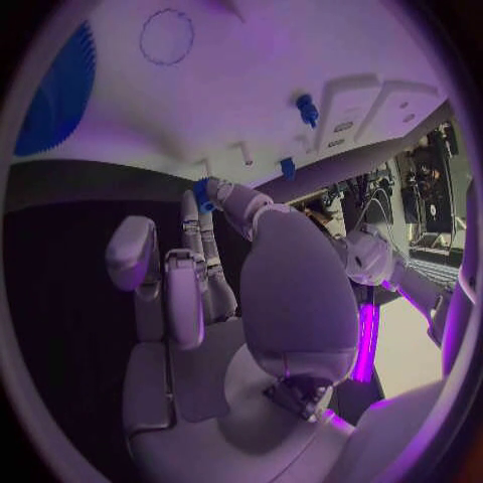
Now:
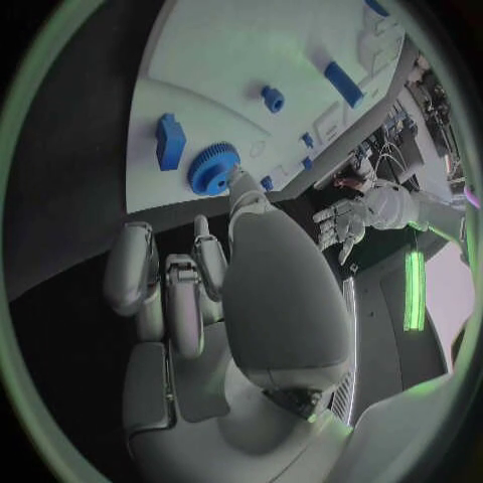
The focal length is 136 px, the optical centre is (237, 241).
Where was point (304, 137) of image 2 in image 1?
[302, 102]
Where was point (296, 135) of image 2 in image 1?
[290, 81]
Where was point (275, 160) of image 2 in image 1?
[231, 121]
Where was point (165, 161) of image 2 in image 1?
moved
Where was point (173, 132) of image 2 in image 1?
moved
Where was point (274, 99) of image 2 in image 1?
moved
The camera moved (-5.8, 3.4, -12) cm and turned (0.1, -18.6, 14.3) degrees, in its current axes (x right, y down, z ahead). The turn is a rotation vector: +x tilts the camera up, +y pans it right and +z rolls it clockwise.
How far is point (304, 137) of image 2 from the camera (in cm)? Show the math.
Match in image 1: (302, 102)
Lens distortion: too large to triangulate
Estimated depth: about 18.3 cm
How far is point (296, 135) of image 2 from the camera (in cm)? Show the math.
Match in image 1: (290, 81)
Lens distortion: too large to triangulate
Estimated depth: about 17.2 cm
